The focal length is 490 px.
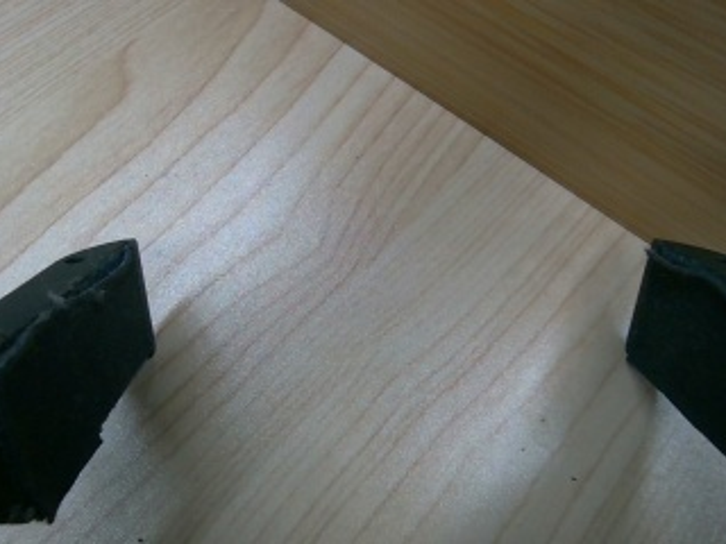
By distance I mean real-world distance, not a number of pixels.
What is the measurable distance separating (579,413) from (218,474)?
0.066 meters

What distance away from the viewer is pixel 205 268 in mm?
100

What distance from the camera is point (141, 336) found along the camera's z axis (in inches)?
3.30

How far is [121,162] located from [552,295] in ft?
0.321

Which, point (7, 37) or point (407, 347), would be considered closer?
point (407, 347)

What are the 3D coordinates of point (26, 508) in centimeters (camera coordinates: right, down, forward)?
(-4.1, 2.9, 5.8)

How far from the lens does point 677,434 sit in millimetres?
91

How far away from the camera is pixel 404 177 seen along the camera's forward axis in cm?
10.9

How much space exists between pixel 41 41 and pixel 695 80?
14.3 centimetres

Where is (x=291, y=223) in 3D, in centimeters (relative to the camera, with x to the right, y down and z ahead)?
(-1.5, -1.0, 10.5)

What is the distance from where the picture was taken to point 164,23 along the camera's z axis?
0.413ft

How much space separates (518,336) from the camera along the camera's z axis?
0.096 meters

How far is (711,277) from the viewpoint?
0.069 m

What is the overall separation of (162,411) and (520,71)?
3.65 inches

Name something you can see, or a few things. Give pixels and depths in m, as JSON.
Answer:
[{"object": "box wall", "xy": [602, 103], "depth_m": 0.087}]

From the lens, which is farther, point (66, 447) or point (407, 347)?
point (407, 347)

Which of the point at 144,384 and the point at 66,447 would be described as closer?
the point at 66,447

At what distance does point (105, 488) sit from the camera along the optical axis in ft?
0.277
